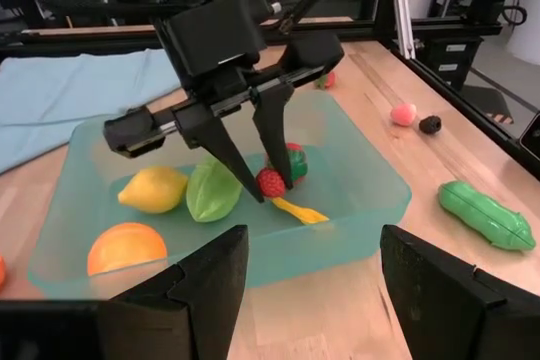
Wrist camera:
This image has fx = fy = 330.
Which lies at a greater distance from the gripper's fingertips, the raspberry or the lemon?
lemon

The orange fruit at (128, 248) is the target. Which way does the raspberry have to move in the image to reach it, right or left?
left

In the image, should the orange fruit at (128, 248) move up or down to reach the lemon?
up

